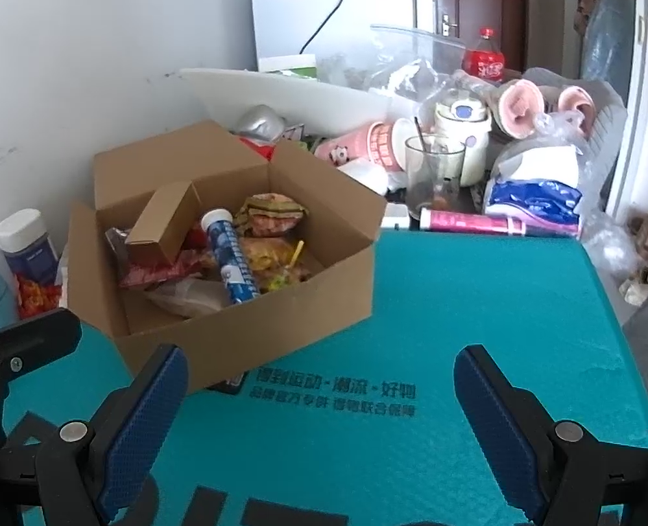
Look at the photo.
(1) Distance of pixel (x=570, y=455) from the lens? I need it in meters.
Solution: Approx. 0.066 m
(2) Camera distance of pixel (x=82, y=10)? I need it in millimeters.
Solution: Approx. 486 mm
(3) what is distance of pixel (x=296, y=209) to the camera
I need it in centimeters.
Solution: Approx. 45.4 cm
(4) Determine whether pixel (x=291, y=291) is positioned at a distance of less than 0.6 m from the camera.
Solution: Yes
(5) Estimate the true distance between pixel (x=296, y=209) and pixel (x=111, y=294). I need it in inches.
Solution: Approx. 8.8 in
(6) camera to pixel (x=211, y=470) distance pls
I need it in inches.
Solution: Approx. 10.3 in
